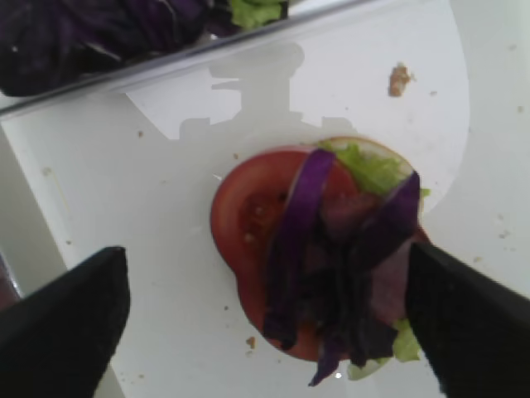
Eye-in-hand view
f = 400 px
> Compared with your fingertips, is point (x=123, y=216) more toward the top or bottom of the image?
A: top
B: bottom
A
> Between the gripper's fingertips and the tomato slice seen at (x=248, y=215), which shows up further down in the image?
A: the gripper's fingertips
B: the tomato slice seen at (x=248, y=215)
A
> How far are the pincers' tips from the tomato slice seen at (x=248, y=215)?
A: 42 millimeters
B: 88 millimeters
A
